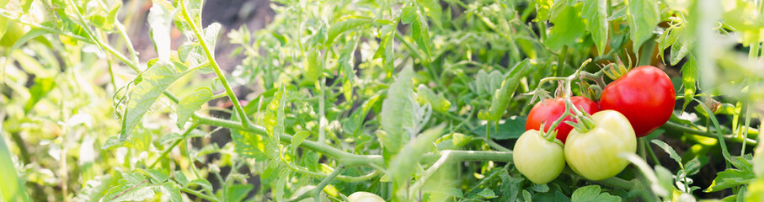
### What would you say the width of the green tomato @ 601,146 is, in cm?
approx. 5.9 cm

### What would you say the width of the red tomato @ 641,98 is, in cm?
approx. 6.5 cm

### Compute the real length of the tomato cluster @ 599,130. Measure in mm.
approx. 151 mm

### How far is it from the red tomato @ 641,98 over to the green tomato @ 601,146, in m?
approx. 0.093 m

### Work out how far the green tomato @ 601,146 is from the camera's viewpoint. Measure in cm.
approx. 44.5 cm

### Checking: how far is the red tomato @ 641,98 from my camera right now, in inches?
approx. 19.9 in

